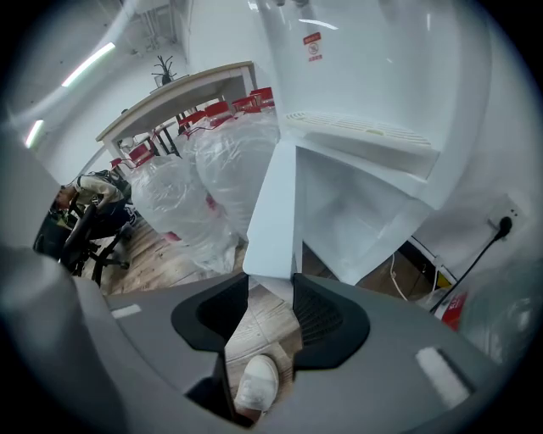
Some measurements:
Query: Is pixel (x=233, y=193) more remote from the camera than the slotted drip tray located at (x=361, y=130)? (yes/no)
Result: yes
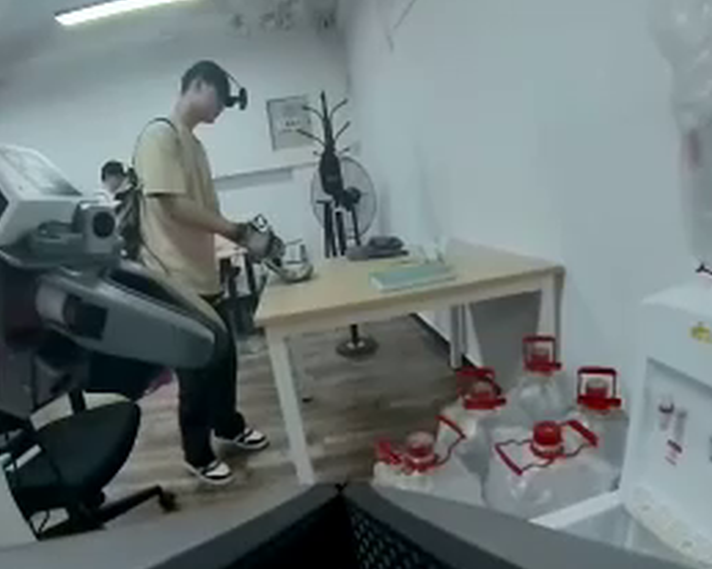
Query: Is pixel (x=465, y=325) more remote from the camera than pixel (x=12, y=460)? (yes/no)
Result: yes
